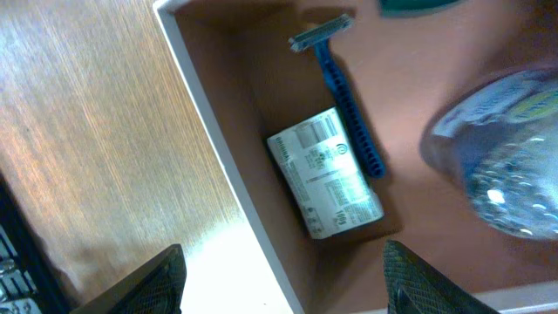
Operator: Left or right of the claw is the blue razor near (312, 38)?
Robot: right
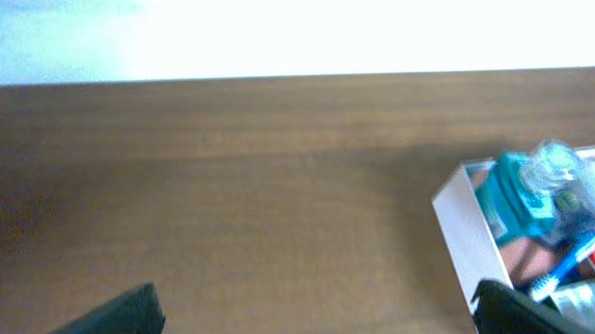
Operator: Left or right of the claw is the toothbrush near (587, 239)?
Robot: right
